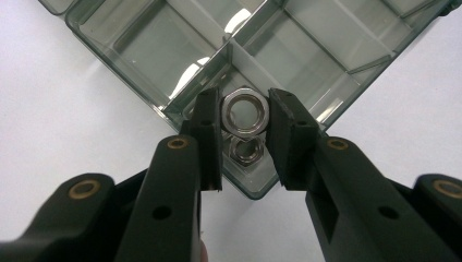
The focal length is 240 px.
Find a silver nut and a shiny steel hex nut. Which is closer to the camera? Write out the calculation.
Silver nut: pixel (245, 150), depth ≈ 15.0 cm
Shiny steel hex nut: pixel (244, 94), depth ≈ 10.5 cm
Comparison: 10.5 < 15.0
Closer to the camera: shiny steel hex nut
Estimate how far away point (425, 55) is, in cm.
15.4
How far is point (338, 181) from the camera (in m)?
0.07
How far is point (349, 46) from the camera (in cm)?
13.3
